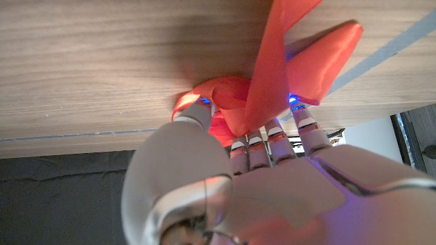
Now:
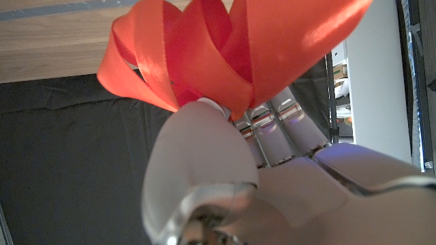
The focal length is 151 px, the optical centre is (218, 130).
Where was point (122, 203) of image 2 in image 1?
out of view
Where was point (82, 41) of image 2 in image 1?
[74, 144]
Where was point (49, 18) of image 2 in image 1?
[41, 139]
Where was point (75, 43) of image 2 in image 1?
[67, 145]
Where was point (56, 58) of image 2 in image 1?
[48, 150]
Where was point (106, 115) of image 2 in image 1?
[94, 188]
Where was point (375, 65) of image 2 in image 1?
[367, 124]
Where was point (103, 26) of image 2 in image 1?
[97, 138]
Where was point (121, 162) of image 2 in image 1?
[103, 243]
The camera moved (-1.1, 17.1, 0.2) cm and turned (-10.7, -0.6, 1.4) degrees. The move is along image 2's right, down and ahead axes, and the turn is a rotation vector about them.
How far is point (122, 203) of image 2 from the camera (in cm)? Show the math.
Same point in image 1: out of view, so can't triangulate
Depth by eye: about 68.3 cm
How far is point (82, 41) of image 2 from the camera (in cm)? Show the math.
Same point in image 1: (74, 144)
Lens distortion: small, but non-square pixels can throw off triangulation
Depth by eye: about 37.1 cm
